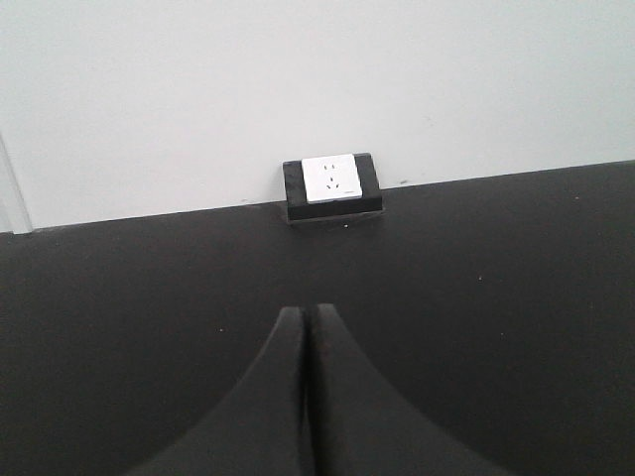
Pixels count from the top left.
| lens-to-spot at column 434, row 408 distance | 38.8 cm |
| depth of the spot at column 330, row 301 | 53.4 cm |
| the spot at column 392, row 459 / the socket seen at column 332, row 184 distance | 69.9 cm |
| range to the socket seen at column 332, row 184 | 75.3 cm |
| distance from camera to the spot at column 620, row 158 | 85.1 cm |
